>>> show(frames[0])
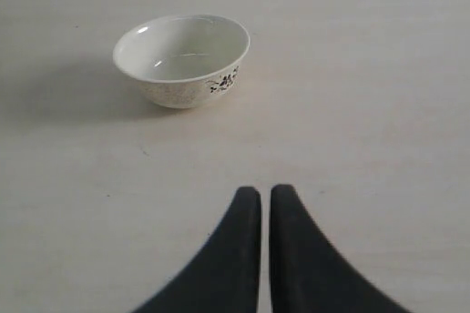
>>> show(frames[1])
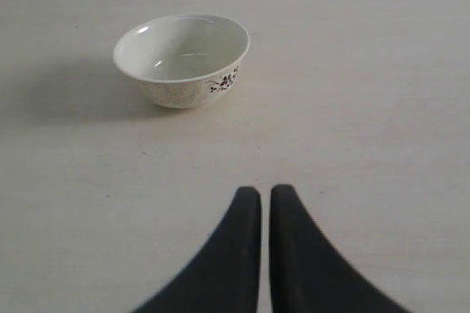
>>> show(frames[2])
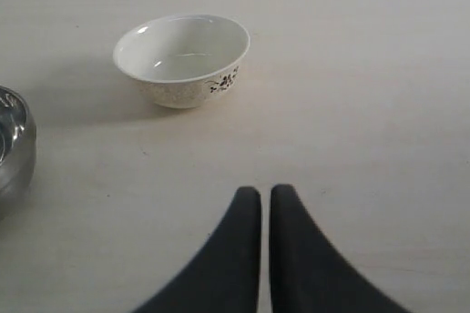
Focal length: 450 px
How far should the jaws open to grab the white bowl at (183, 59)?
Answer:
~11.0 centimetres.
